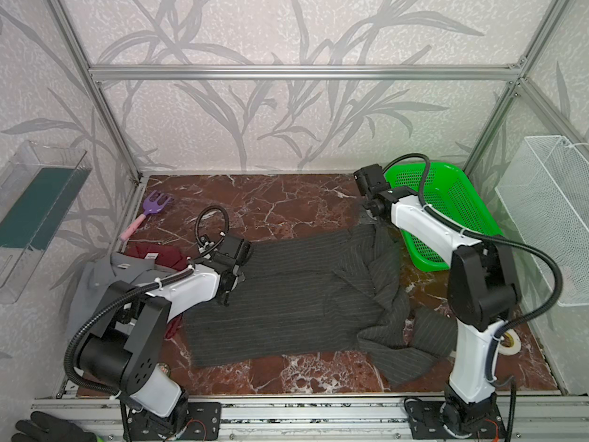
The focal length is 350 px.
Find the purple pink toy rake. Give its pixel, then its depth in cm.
(152, 205), 114.7 cm
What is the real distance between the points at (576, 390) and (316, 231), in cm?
74.5
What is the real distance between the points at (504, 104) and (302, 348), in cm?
91.6
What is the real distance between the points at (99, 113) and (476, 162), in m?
1.247
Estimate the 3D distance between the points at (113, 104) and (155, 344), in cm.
84.0
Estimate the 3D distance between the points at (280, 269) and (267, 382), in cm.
29.2
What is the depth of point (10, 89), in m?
0.728
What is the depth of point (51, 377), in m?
0.849
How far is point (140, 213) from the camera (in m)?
1.119
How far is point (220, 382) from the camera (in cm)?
81.3
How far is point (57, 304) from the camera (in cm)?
86.8
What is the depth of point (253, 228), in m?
1.102
